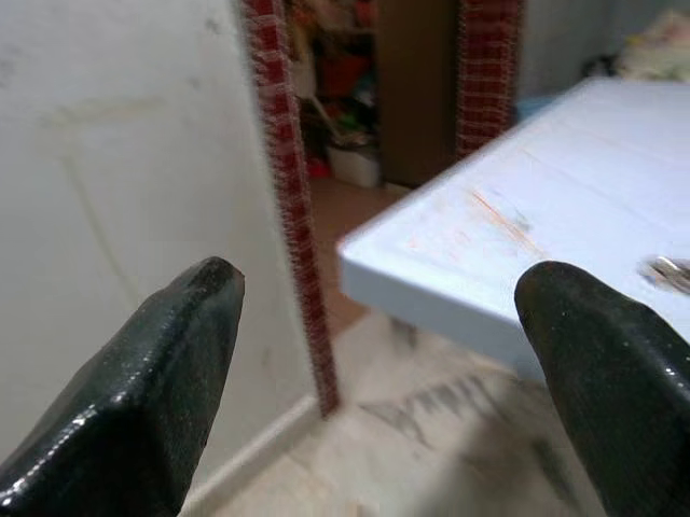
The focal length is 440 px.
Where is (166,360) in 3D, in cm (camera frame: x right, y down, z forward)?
(-2.6, 1.6, 6.3)

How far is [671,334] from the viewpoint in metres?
0.07

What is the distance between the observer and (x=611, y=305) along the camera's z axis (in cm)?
7.5

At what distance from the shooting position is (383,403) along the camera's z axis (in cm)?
107.2

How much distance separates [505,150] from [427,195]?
166 millimetres

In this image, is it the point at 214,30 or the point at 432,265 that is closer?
the point at 432,265

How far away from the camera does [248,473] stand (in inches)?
36.10

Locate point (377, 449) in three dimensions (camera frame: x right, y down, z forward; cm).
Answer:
(7.6, 44.0, 96.6)

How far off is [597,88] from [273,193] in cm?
67.1

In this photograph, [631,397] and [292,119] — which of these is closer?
[631,397]

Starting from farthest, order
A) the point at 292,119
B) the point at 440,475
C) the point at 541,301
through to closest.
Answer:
the point at 440,475 → the point at 292,119 → the point at 541,301

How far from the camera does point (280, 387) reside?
94.2 cm

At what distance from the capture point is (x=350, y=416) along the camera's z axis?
1.05m

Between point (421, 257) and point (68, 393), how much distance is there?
0.30 metres

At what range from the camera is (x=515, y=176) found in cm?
46.4

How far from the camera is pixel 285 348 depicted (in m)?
0.92

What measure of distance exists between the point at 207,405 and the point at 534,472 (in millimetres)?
995

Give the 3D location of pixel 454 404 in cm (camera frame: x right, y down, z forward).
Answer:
(26.7, 36.7, 104.6)

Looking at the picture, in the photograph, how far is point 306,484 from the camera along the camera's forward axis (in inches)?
36.16

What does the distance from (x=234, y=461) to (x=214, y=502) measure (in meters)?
0.08

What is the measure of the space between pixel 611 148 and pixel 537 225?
0.24m

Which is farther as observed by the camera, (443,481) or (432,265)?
(443,481)

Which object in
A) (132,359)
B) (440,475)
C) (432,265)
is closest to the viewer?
(132,359)
